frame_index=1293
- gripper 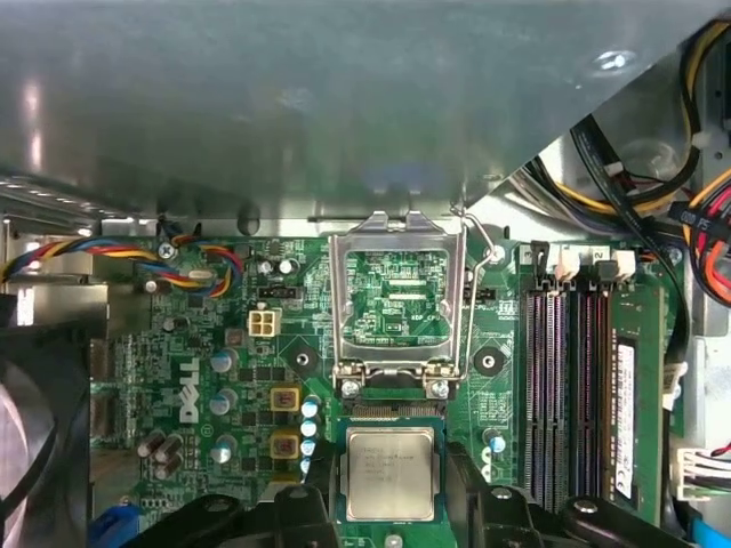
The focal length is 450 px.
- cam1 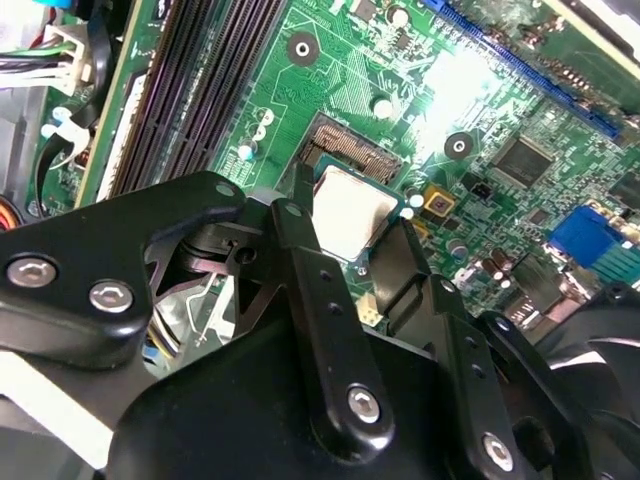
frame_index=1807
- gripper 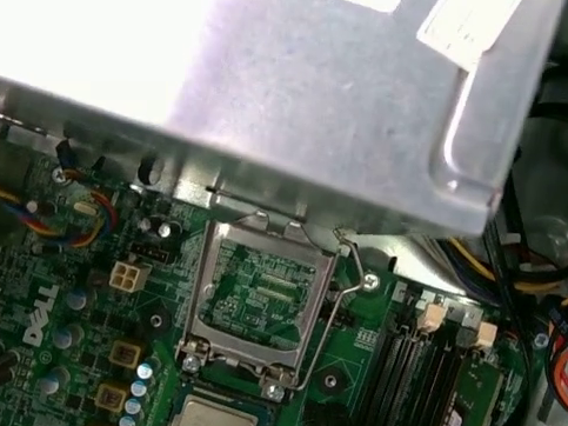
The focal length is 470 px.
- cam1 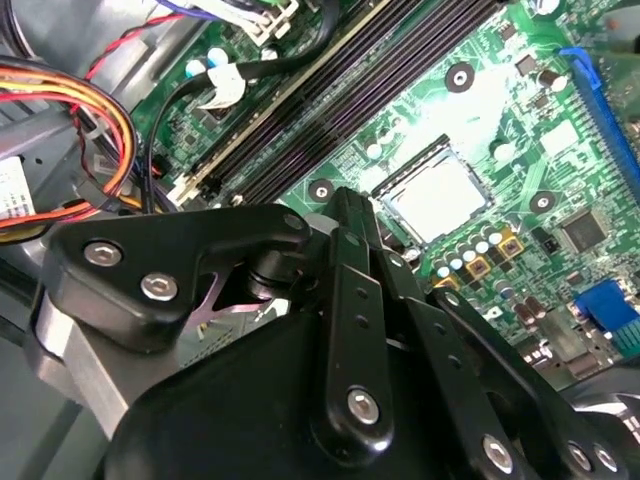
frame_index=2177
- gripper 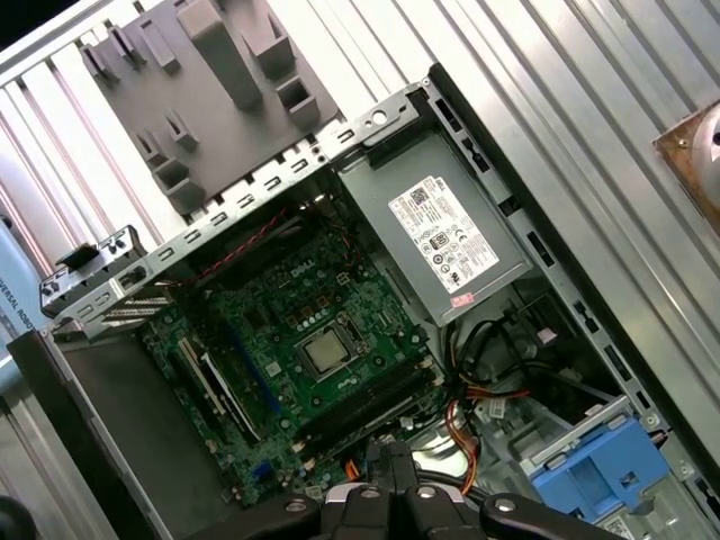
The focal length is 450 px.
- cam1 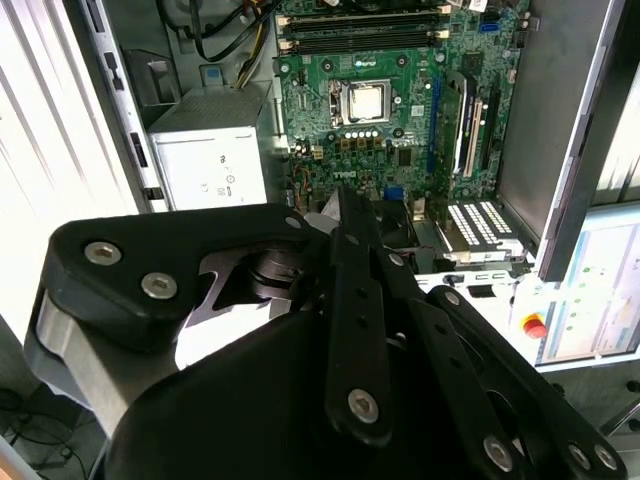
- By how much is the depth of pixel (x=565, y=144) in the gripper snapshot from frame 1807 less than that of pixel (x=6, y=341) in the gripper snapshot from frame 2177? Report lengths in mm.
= 249
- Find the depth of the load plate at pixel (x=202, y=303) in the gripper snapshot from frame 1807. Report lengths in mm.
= 187
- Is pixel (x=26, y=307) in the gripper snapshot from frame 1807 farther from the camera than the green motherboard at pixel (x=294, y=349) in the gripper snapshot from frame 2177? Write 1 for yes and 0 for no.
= 0
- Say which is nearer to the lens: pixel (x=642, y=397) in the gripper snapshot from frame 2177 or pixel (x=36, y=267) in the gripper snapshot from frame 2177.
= pixel (x=642, y=397) in the gripper snapshot from frame 2177
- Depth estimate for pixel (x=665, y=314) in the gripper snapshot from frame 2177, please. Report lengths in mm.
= 460
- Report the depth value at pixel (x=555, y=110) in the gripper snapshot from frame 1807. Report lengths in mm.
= 135
